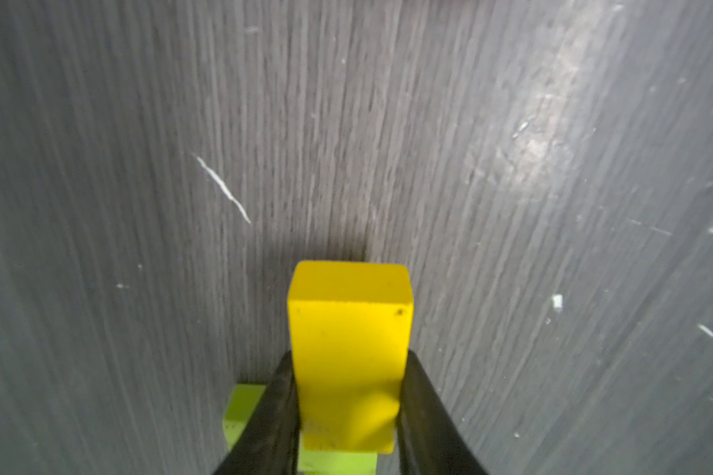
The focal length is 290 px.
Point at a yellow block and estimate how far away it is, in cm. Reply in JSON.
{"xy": [349, 300], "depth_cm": 6.7}
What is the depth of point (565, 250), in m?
0.09
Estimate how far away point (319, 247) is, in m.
0.09
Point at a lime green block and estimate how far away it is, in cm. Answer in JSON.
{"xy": [236, 414], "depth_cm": 11.1}
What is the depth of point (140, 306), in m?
0.11
